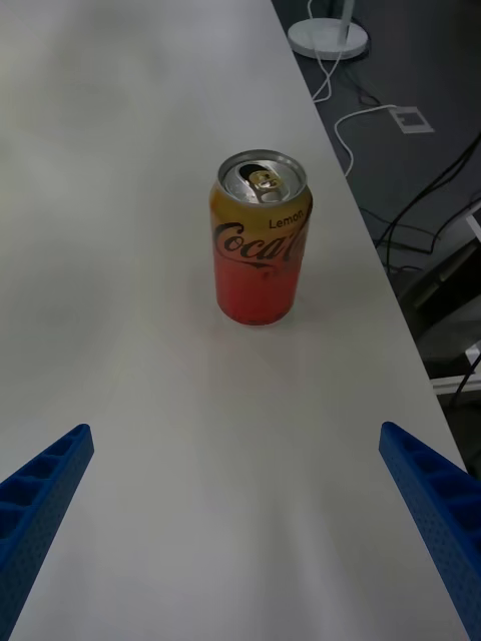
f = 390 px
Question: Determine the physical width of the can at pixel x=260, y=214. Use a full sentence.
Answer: The breadth of the can at pixel x=260, y=214 is about 60 mm.

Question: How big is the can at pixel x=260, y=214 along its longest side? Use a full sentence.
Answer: The actual length of the can at pixel x=260, y=214 is close to 127 mm.

